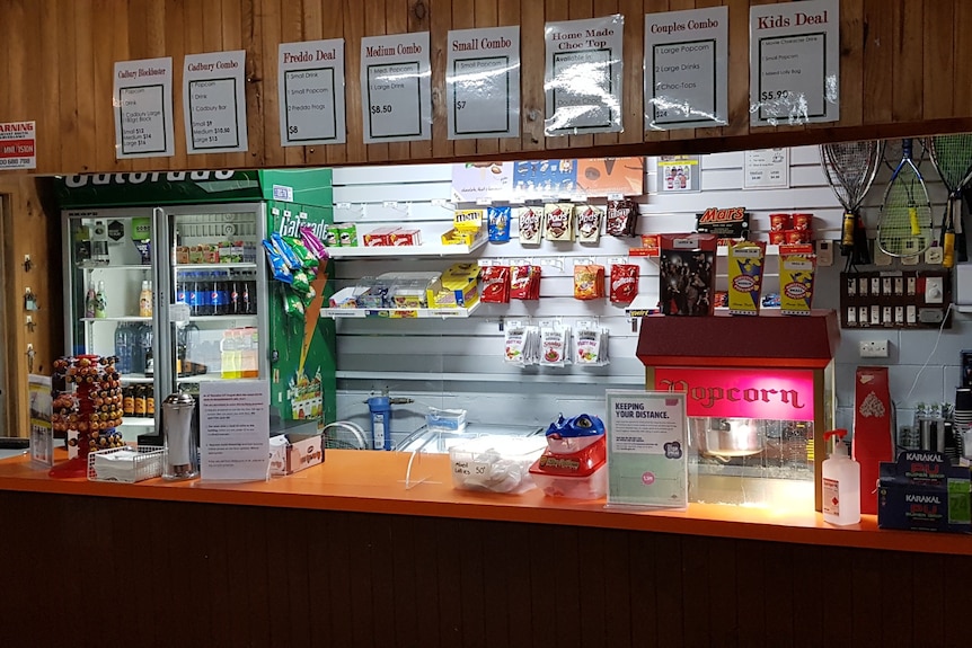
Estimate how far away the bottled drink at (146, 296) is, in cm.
603.9
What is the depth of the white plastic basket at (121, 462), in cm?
317.8
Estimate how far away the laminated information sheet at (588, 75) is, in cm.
263.3
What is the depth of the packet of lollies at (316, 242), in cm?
568.9
